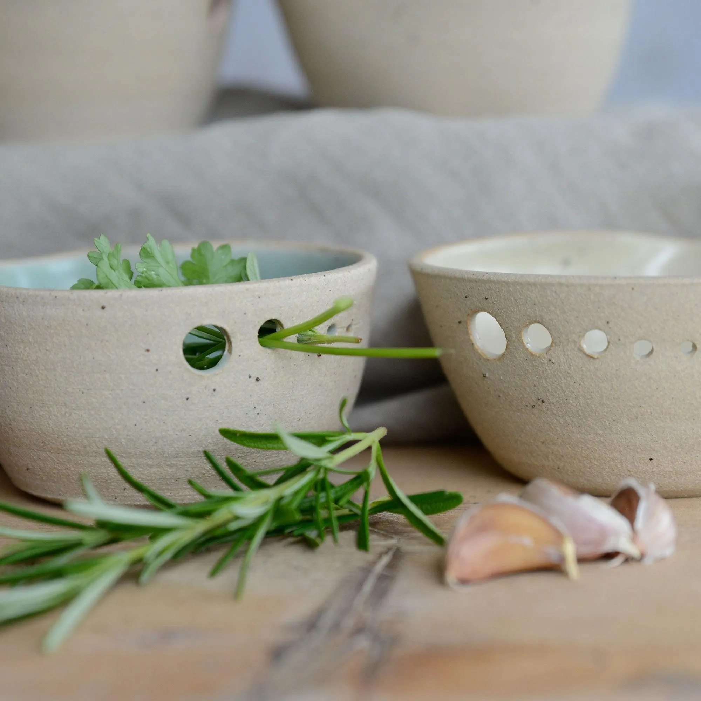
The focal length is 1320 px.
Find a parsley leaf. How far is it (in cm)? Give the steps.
Pixel: (218, 265)
Edges: (180, 265), (257, 267)
Span in pixels = sqrt((257 - 180)^2 + (267 - 265)^2) = 77 px
Actual span ≈ 2.2 cm
Distance = focal length * actual span / span in pixels = 1320 * 2.2 / 77 = 37.7 cm
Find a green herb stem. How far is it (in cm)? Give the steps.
Pixel: (353, 351)
Edges: (258, 341), (441, 354)
Span in pixels = sqrt((441 - 258)^2 + (354 - 341)^2) = 183 px
Actual span ≈ 4.5 cm
Distance = focal length * actual span / span in pixels = 1320 * 4.5 / 183 = 32.5 cm
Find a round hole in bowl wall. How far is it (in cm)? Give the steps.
Pixel: (206, 347)
Edges: (182, 353), (230, 341)
Span in pixels = sqrt((230 - 182)^2 + (353 - 341)^2) = 49 px
Actual span ≈ 1.3 cm
Distance = focal length * actual span / span in pixels = 1320 * 1.3 / 49 = 35.0 cm
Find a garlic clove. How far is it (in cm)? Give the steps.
Pixel: (506, 544)
Edges: (448, 546), (570, 539)
Span in pixels = sqrt((570 - 448)^2 + (546 - 539)^2) = 122 px
Actual span ≈ 2.8 cm
Distance = focal length * actual span / span in pixels = 1320 * 2.8 / 122 = 30.3 cm
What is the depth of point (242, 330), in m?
0.338
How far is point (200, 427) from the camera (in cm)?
34.2
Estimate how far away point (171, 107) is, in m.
0.468
